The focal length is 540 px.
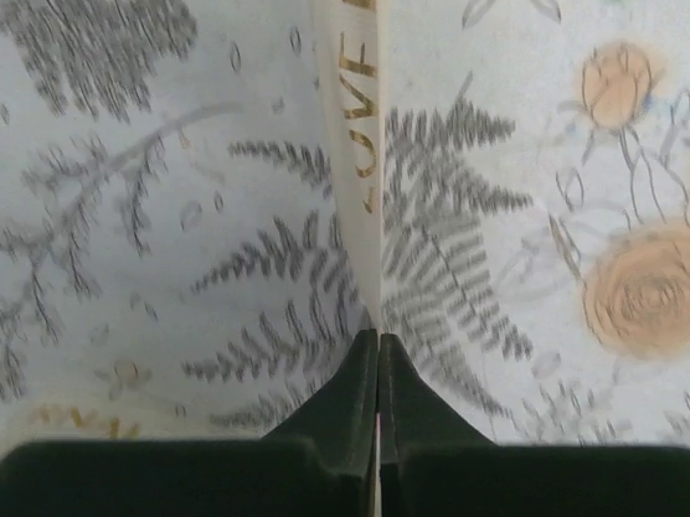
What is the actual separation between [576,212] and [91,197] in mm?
130

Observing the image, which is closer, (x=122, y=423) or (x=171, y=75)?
(x=171, y=75)

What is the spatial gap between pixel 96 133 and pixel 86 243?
0.032 m

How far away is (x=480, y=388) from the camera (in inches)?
6.15

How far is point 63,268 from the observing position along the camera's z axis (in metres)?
0.162

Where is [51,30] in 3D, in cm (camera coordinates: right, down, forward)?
(-7.1, -5.6, 13.8)

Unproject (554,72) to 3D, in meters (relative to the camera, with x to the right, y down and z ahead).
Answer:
(0.049, -0.044, 0.122)

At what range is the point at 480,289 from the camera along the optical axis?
0.145m

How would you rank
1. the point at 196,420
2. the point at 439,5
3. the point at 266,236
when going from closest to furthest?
the point at 439,5
the point at 266,236
the point at 196,420

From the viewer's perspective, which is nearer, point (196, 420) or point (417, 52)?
point (417, 52)

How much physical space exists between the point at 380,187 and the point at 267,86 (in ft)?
0.122

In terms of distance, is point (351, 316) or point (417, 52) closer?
point (417, 52)

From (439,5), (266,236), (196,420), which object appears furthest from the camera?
(196,420)

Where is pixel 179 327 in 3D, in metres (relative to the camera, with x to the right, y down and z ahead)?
(-0.049, 0.021, 0.164)

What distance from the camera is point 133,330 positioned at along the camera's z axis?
167 millimetres

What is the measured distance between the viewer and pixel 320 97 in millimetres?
133

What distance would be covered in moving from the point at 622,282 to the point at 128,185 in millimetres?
136

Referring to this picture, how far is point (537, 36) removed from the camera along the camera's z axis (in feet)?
0.395

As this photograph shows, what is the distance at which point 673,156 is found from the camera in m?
0.124

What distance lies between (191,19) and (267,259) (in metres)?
0.062

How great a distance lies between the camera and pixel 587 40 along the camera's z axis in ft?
0.390

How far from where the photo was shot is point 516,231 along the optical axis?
137mm
